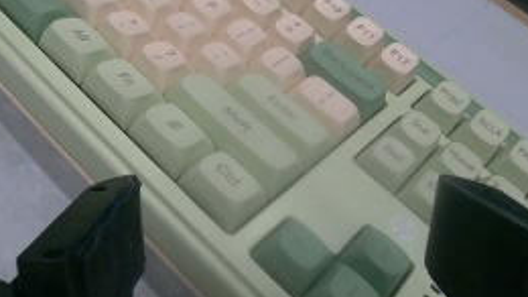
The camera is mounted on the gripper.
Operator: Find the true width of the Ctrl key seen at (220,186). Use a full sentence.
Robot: Width-wise, the Ctrl key seen at (220,186) comes in at 22 mm.
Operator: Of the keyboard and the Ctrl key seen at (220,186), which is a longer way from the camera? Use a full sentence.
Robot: Of the keyboard and the Ctrl key seen at (220,186), the one sitting further away is the keyboard.
